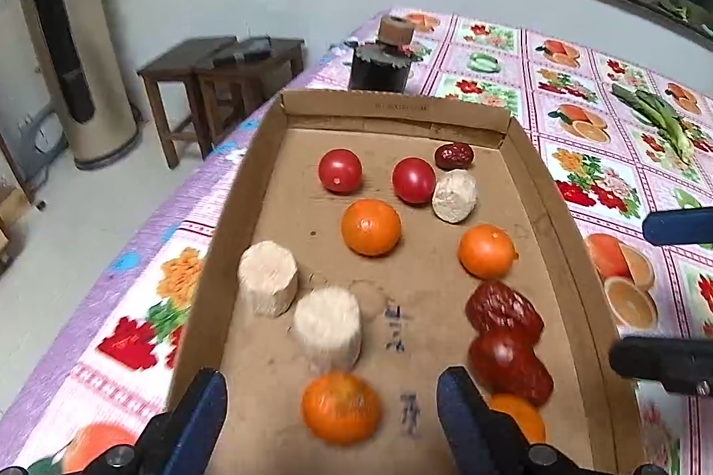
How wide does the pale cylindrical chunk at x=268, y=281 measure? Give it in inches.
1.2 inches
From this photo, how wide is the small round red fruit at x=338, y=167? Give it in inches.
1.2 inches
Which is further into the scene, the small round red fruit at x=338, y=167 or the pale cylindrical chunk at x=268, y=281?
the small round red fruit
